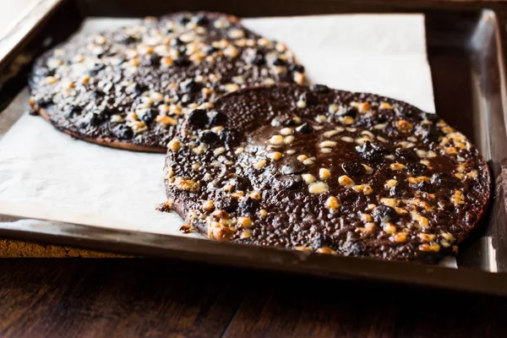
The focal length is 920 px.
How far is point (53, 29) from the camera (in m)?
0.726
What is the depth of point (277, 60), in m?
0.686
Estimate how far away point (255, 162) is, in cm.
57.7
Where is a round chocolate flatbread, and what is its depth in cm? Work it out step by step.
Position in the image: (326, 173)
Opposite edges: (166, 158), (488, 191)
Size in the image = √((488 − 166)² + (191 − 158)²) = 324 px
Real size ≈ 20.0 cm
Depth = focal length × real size / size in the image = 920 × 20.0 / 324 = 56.8 cm
